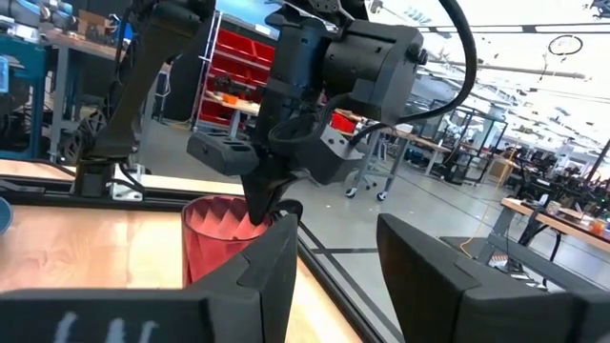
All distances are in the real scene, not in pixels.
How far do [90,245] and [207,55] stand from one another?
3809 millimetres

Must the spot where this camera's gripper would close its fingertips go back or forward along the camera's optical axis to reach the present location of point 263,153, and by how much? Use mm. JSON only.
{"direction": "forward", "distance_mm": 185}

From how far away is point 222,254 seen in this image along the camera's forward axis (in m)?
0.27

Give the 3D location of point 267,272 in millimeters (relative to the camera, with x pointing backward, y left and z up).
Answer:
(-64, 8, -21)

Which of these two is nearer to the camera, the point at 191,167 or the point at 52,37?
the point at 52,37

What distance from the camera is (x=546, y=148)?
500.1cm

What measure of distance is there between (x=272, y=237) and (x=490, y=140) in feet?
20.54

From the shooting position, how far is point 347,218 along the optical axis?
3174 millimetres

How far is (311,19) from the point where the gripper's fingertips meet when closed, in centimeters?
22.2

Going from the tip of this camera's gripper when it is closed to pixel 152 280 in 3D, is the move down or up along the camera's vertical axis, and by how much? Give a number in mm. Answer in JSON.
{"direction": "down", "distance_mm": 135}

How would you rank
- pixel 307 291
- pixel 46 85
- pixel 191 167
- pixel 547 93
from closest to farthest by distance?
pixel 307 291
pixel 46 85
pixel 191 167
pixel 547 93

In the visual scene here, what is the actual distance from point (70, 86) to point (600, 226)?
3.91m

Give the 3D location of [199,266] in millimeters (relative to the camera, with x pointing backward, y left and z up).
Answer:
(-276, 96, -85)

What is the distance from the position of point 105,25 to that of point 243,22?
86.10 inches

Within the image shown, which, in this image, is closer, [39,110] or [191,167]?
[39,110]

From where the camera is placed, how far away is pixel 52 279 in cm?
38.0

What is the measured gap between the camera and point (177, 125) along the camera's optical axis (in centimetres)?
434.6

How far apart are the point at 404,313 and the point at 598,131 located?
20.580ft

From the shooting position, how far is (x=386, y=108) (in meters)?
0.24

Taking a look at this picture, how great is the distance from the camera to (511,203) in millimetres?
2237

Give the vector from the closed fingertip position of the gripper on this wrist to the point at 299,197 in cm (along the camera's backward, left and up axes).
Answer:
(-321.1, 8.1, -25.0)

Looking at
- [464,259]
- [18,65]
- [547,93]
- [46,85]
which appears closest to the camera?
[464,259]

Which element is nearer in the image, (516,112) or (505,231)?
(505,231)

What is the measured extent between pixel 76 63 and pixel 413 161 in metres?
5.47

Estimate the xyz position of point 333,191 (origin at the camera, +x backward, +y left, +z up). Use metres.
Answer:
(-3.875, -0.338, -0.230)

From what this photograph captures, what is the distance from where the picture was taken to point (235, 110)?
346.9 centimetres

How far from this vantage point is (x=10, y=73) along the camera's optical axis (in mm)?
1910
